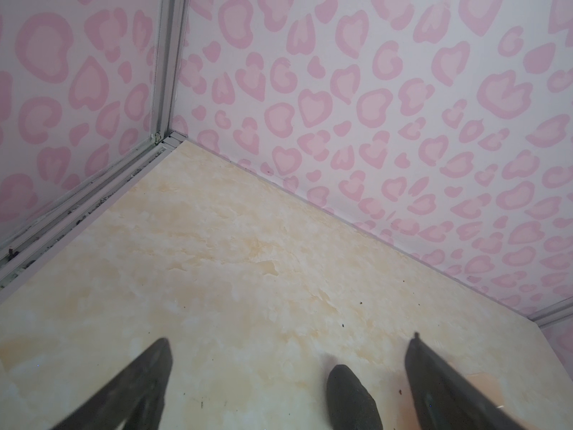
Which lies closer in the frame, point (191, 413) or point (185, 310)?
point (191, 413)

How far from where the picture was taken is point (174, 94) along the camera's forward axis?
530mm

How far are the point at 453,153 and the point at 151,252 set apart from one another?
607mm

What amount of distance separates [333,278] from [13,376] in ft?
1.411

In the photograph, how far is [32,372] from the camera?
23.0 centimetres

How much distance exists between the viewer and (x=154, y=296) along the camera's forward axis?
1.044 ft

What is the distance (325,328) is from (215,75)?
0.505m

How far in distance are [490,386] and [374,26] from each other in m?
0.596

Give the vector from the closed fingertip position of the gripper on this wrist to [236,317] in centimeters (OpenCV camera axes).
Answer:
(-7.1, 8.7, 25.2)

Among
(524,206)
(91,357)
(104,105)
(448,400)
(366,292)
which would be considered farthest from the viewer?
(524,206)

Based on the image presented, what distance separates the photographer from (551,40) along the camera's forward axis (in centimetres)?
39.2

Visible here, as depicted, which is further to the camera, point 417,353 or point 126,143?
point 126,143

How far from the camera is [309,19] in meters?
0.426

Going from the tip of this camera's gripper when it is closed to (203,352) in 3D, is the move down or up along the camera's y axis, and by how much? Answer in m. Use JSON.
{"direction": "down", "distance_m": 0.110}

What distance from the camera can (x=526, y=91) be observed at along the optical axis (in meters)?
0.436

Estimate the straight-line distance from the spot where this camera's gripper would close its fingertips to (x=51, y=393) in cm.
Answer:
27.7

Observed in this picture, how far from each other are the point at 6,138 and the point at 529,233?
3.251 ft

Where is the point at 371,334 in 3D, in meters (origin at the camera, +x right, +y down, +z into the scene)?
(0.152, 0.201, 0.431)

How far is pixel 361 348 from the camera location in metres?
0.404

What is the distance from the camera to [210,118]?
21.94 inches

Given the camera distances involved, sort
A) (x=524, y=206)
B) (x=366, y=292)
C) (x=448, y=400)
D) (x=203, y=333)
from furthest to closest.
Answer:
(x=524, y=206) → (x=366, y=292) → (x=203, y=333) → (x=448, y=400)

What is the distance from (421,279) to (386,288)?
0.146m

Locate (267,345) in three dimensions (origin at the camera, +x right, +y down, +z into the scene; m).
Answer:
(-0.027, 0.172, 0.341)

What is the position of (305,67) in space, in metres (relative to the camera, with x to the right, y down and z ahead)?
(0.037, -0.269, 0.468)

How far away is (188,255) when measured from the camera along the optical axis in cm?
37.6

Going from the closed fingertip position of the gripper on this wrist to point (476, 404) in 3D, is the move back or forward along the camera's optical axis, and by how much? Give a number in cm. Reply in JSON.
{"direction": "back", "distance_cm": 3.2}
